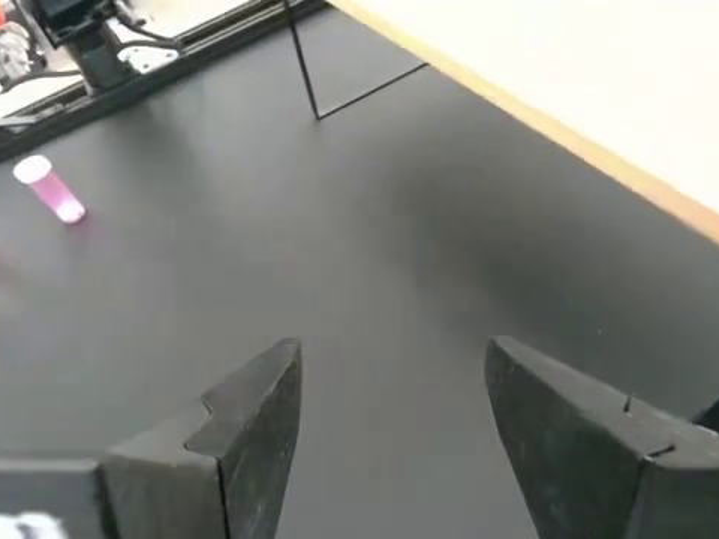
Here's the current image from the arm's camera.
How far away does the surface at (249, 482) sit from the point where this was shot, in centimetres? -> 6.8
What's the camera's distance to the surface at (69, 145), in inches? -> 21.4
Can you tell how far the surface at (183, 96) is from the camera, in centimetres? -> 56.6
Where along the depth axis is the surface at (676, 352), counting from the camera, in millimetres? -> 277
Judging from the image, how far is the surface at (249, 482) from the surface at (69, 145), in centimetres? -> 59.7
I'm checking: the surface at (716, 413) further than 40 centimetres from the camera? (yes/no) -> No
